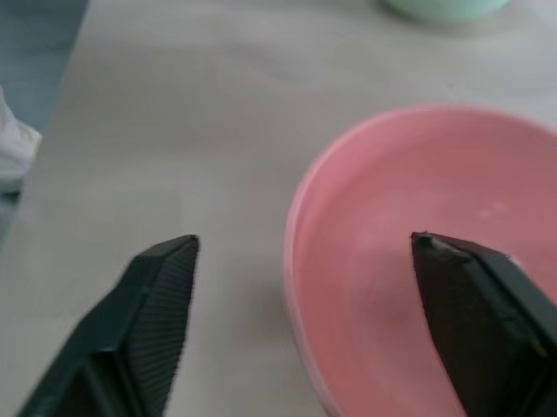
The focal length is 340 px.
nearer to lens (pixel x=345, y=276 / pixel x=455, y=321): pixel x=455, y=321
camera-nearest of pixel x=180, y=223 and pixel x=153, y=296: pixel x=153, y=296
pixel x=439, y=352 camera distance (centimetres): 9
true distance pixel x=180, y=223 to pixel x=439, y=352 (centimetres): 11
measured depth of pixel x=152, y=389 (centimetres): 7
distance from pixel x=455, y=321 to pixel x=177, y=279 (centimetres): 6
sensor-to-pixel x=177, y=279 distance (centimetres): 8
